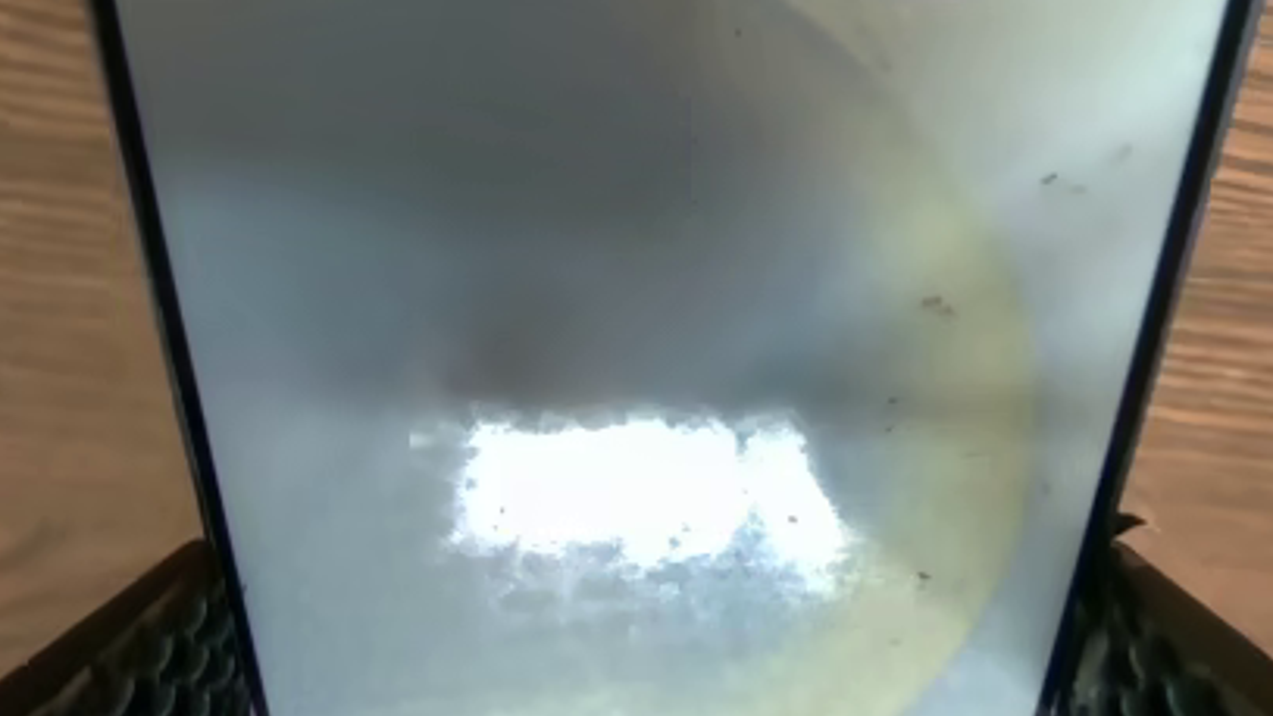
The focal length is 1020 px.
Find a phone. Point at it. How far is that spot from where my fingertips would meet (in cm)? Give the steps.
Where the fingertips would meet: at (602, 602), depth ≈ 9.5 cm
Phone: at (677, 4), depth ≈ 7.0 cm
Forward = object depth - fingertip depth = 7.0 - 9.5 = -2.5 cm
Right of the fingertips ≈ 0.5 cm
Down from the fingertips ≈ -5.0 cm
Straight-line distance = √(forward² + right² + down²) = √((-2.5)² + 0.5² + (-5.0)²) = 5.6 cm
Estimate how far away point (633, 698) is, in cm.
9.5
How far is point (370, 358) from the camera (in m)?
0.080
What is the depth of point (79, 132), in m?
0.169
